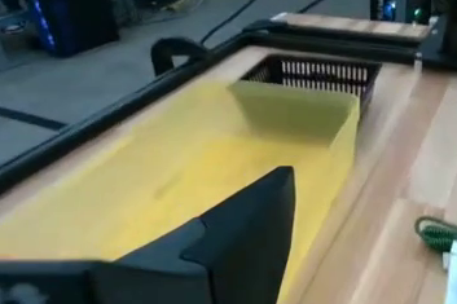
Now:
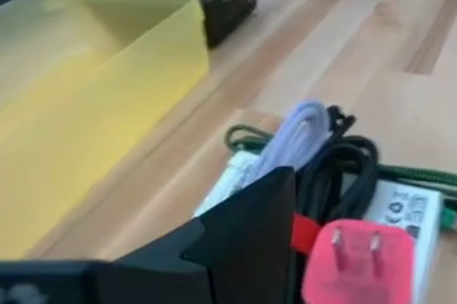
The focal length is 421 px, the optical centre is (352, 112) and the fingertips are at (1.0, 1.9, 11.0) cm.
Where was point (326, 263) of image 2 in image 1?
out of view
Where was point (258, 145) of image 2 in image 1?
[450, 235]
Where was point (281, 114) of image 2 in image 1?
[439, 204]
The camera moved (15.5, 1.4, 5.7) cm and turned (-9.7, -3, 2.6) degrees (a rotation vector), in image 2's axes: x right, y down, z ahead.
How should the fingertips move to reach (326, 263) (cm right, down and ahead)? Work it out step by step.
Same point in image 1: out of view, so can't triangulate
Depth by eye ≈ 13.9 cm
Right of the camera = (x − centre x) × depth / focal length = (326 − 352) × 13.9 / 421 = -0.9 cm
Down from the camera = (y − centre y) × depth / focal length = (263 − 112) × 13.9 / 421 = 5.0 cm
From the fingertips = (right, down, depth) − fingertips = (-0.9, 5.0, 13.9) − (1.0, 1.9, 11.0) = (-1.9, 3.1, 2.9) cm
Between the fingers? no
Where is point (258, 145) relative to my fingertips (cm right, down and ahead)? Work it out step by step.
Same point in image 1: (450, 235)
Lens distortion: small
Without the rotation = (450, 235) rotated by (9.7, 3, -2.6) degrees = (474, 157)
Disparity in x = 474 − 258 = 216 px
Pixels from centre = 474 − 352 = 122 px
Depth = (focal length × move right − pixels from centre × move ahead) / disparity = (421 × 15.5 − 122 × 5.7) / 216 = (6525.5 − 695.4) / 216 = 5830.1 / 216 = 27.0 cm
Right of the camera = (x − centre x) × depth / focal length = (258 − 352) × 27.0 / 421 = -6.0 cm
Down from the camera = (y − centre y) × depth / focal length = (145 − 112) × 27.0 / 421 = 2.1 cm
From the fingertips = (right, down, depth) − fingertips = (-6.0, 2.1, 27.0) − (1.0, 1.9, 11.0) = (-7.0, 0.2, 16.0) cm
Between the fingers? no
